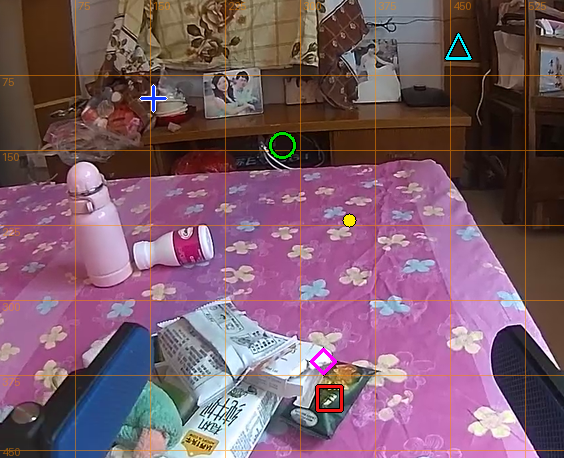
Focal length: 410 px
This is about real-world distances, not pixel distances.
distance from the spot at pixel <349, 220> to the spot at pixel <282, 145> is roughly 102.0 cm
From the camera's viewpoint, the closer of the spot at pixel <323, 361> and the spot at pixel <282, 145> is the spot at pixel <323, 361>.
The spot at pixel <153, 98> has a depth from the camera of 159.9 cm.
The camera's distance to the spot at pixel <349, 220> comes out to 63.8 cm.
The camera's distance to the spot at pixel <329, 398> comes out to 31.3 cm.
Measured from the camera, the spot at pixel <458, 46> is 155.2 cm away.
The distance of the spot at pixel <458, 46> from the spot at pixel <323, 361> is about 171.1 cm.
